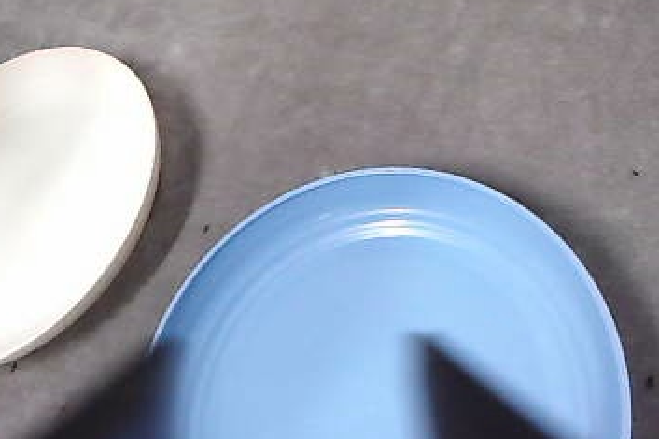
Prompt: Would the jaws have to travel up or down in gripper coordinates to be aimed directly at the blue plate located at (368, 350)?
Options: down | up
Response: down

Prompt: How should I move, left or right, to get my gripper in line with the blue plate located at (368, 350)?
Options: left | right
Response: right

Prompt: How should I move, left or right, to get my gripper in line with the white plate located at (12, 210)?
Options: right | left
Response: left

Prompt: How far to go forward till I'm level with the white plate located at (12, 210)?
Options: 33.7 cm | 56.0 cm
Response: 33.7 cm

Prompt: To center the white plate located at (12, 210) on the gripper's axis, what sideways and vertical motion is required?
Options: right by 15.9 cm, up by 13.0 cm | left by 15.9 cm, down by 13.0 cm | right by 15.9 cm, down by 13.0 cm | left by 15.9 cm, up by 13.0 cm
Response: left by 15.9 cm, down by 13.0 cm

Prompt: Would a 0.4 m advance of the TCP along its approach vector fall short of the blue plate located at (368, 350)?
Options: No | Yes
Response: No

